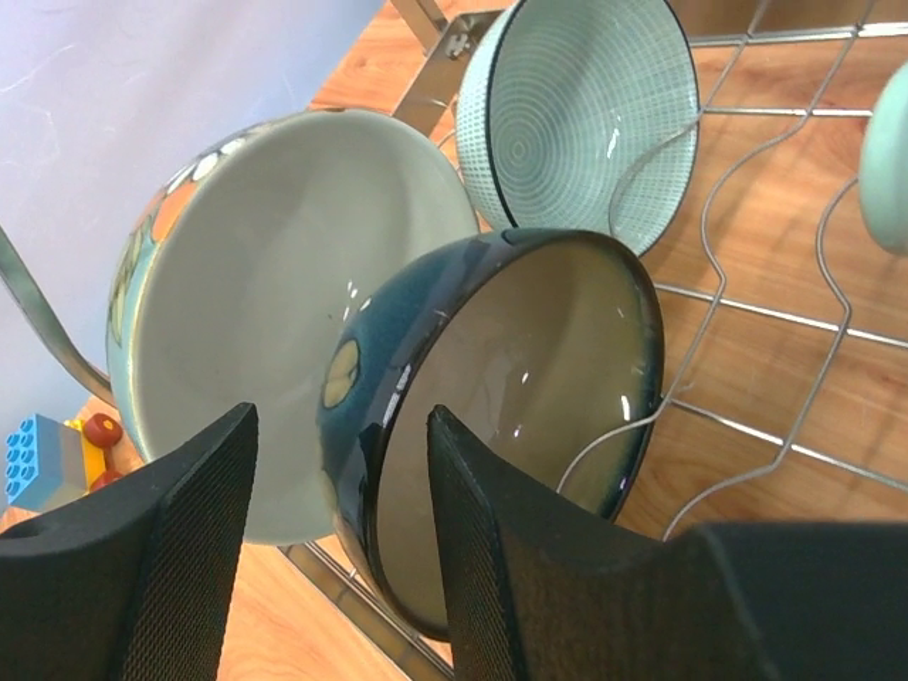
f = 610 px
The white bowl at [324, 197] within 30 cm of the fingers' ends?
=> Yes.
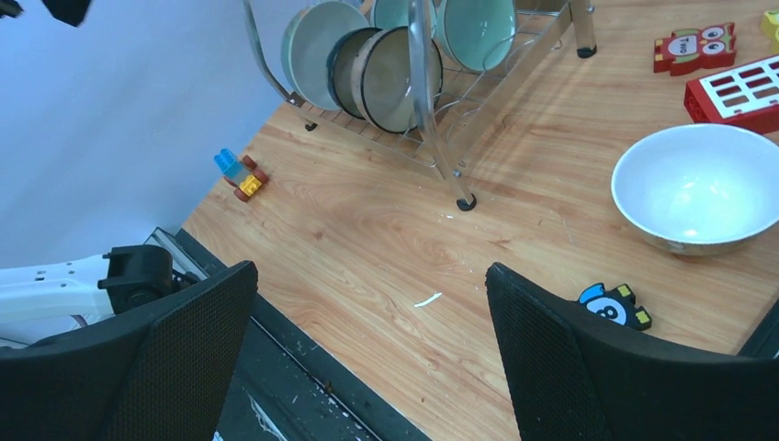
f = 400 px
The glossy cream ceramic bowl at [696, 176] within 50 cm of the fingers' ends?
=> Yes.
